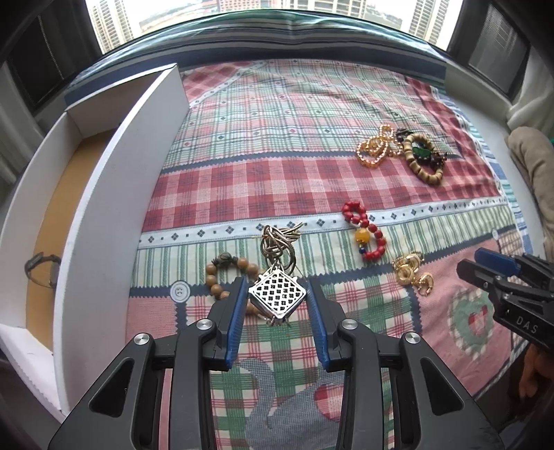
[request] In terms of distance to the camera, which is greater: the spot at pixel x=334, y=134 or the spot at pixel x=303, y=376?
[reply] the spot at pixel x=334, y=134
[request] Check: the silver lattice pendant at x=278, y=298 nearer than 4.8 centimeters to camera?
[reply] no
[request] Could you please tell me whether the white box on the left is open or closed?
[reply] The white box is open, with its inside visible from above.
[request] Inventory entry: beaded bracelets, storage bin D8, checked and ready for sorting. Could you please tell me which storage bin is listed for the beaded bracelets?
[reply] The beaded bracelets are listed in storage bin D8.
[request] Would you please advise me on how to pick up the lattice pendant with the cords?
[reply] Please grip the pendant gently by its edges and lift it slowly so that the cords do not snag or tangle.
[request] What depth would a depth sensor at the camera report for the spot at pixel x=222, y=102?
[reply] 32.7 centimeters
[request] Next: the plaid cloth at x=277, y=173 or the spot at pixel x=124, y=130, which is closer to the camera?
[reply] the spot at pixel x=124, y=130
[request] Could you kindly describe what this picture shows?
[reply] The picture shows a robot gripper holding a lattice pendant above a patchwork plaid cloth, with several pieces of beaded jewellery laid out and a white box on the left.
